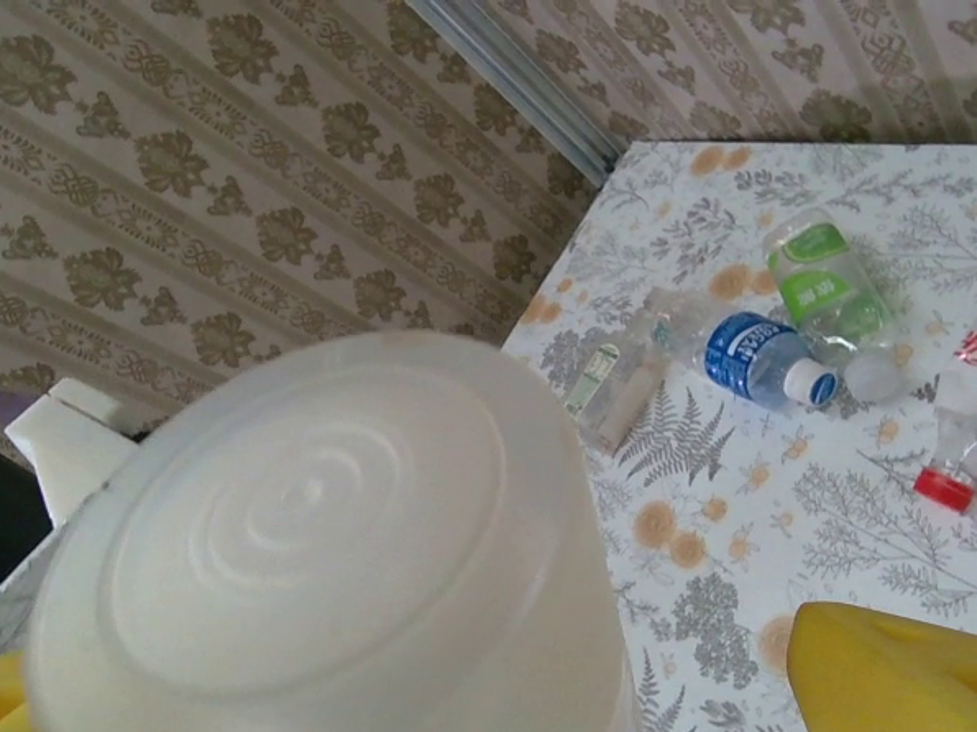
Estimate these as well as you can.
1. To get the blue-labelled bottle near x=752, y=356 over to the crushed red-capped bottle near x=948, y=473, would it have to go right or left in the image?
Right.
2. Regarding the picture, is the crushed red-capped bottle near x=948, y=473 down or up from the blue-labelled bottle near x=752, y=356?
Down.
